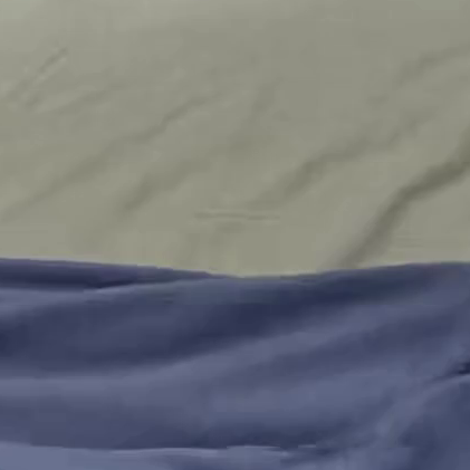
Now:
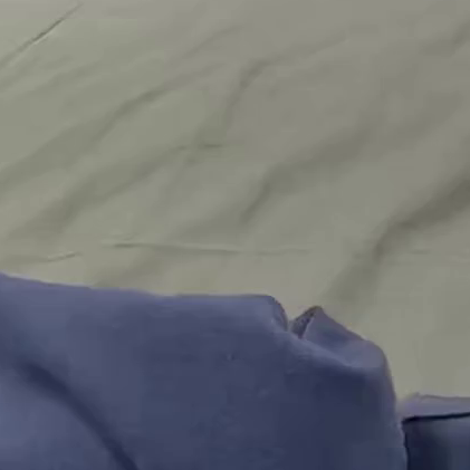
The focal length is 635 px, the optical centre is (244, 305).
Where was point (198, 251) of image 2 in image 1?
[254, 220]
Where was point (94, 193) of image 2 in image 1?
[154, 184]
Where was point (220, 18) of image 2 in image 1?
[219, 49]
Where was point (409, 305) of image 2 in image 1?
[415, 246]
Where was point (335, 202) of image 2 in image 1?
[350, 185]
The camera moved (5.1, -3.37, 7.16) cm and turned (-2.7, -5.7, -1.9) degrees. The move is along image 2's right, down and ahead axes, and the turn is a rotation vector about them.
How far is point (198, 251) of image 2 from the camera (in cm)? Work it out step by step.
Match in image 1: (254, 220)
Lens distortion: small
Without the rotation = (254, 220) rotated by (2.7, 5.7, 1.9) degrees = (321, 190)
Disparity in x = 321 − 198 = 123 px
Pixels from centre = 321 − 244 = 77 px
Depth = (focal length × move right − pixels from centre × move ahead) ÷ disparity = (635 × 5.1 − 77 × 7.16) ÷ 123 = (3238.5 − 551.32) ÷ 123 = 2687.18 ÷ 123 = 21.8 cm
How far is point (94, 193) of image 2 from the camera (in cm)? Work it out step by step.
Match in image 1: (154, 184)
Lens distortion: small
Without the rotation = (154, 184) rotated by (2.7, 5.7, 1.9) degrees = (222, 152)
Disparity in x = 222 − 94 = 128 px
Pixels from centre = 222 − 244 = -22 px
Depth = (focal length × move right − pixels from centre × move ahead) ÷ disparity = (635 × 5.1 − (-22) × 7.16) ÷ 128 = (3238.5 − (-157.52)) ÷ 128 = 3396.02 ÷ 128 = 26.5 cm
